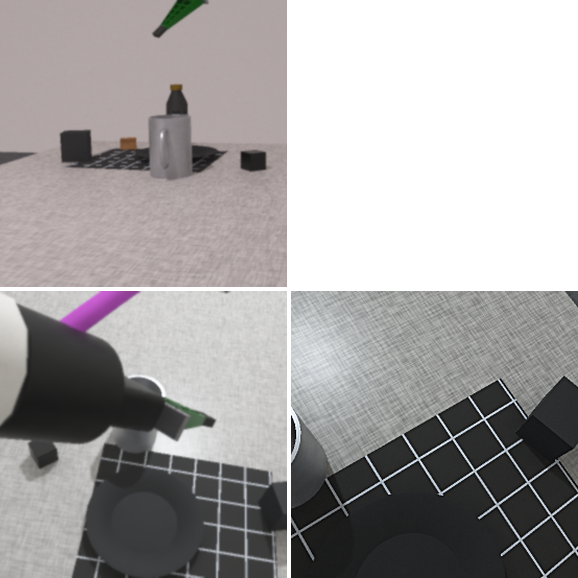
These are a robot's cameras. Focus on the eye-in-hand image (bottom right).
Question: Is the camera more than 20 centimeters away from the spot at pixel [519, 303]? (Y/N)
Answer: Y.

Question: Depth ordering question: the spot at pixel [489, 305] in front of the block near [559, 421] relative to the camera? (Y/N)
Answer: N.

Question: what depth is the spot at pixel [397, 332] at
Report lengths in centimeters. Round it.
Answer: 45 centimeters.

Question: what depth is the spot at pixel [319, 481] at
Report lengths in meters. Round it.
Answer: 0.38 meters.

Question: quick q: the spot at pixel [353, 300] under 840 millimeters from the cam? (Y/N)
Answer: Y.

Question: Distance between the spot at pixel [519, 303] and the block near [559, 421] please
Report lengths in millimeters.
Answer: 193 millimeters.

